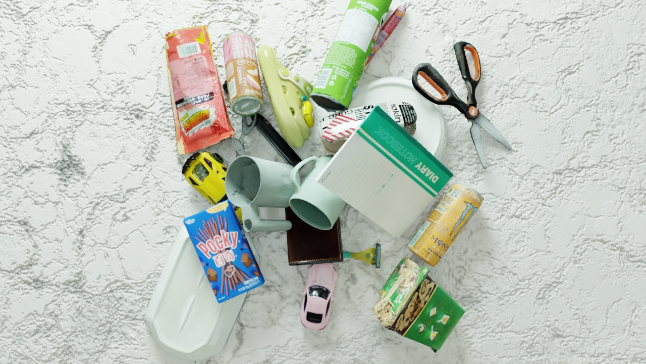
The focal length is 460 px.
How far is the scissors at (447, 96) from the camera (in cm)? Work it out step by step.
Opposite edges: (413, 70), (486, 167)
Real size across the view: about 20.9 cm
Size in the image = sqrt((486 - 413)^2 + (167 - 70)^2) = 121 px
Depth = focal length * real size / size in the image = 460 * 20.9 / 121 = 79.5 cm
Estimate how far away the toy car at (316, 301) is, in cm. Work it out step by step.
Opposite edges: (323, 263), (312, 330)
Real size across the view: about 11.8 cm
Size in the image = sqrt((323 - 312)^2 + (330 - 263)^2) = 68 px
Depth = focal length * real size / size in the image = 460 * 11.8 / 68 = 79.8 cm
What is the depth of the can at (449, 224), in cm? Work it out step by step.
Opposite edges: (472, 188), (420, 258)
Real size across the view: about 14.9 cm
Size in the image = sqrt((472 - 420)^2 + (258 - 188)^2) = 87 px
Depth = focal length * real size / size in the image = 460 * 14.9 / 87 = 78.8 cm
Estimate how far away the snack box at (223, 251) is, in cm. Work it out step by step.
Opposite edges: (205, 209), (241, 294)
Real size across the view: about 15.7 cm
Size in the image = sqrt((241 - 205)^2 + (294 - 209)^2) = 92 px
Depth = focal length * real size / size in the image = 460 * 15.7 / 92 = 78.5 cm
